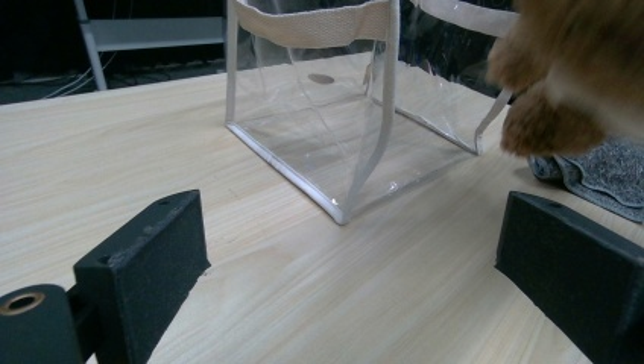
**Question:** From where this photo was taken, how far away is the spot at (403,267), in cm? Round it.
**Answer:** About 26cm.

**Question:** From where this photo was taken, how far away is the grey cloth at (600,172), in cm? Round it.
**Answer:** About 38cm.

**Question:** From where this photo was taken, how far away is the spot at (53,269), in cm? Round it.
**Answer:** About 22cm.

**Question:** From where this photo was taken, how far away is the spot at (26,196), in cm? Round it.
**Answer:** About 27cm.

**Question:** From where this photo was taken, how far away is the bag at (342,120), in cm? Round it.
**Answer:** About 45cm.

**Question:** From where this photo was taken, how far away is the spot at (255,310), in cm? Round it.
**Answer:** About 22cm.

